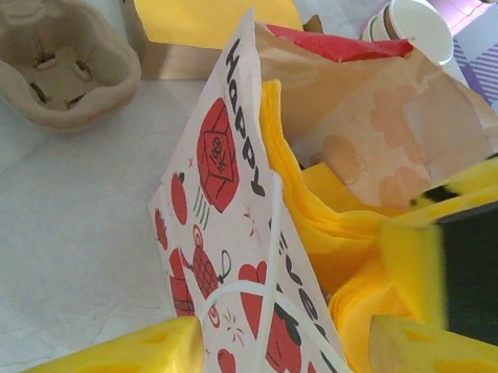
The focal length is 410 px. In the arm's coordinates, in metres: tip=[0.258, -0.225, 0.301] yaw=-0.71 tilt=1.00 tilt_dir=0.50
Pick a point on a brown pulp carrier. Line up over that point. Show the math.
Brown pulp carrier: at (47, 46)
Spot straight below the gripper: (110, 368)
Error right in the image ≈ -0.099 m
Error up in the image ≈ 0.251 m
Image right, in the arm's axes = (cos(yaw), sin(yaw)) = (cos(-0.71), sin(-0.71)) = (0.758, -0.652)
Image up, in the arm's axes = (-sin(yaw), cos(yaw)) = (0.652, 0.758)
Move = error right × image right + error up × image up = -0.099 × (0.758, -0.652) + 0.251 × (0.652, 0.758) = (0.089, 0.255) m
Target = tip + move = (0.258, -0.225) + (0.089, 0.255) = (0.347, 0.030) m
Length of the move = √(0.089² + 0.255²) = 0.270 m
Lined up before moving (within 0.02 m)? 0.270 ≥ 0.02, so no
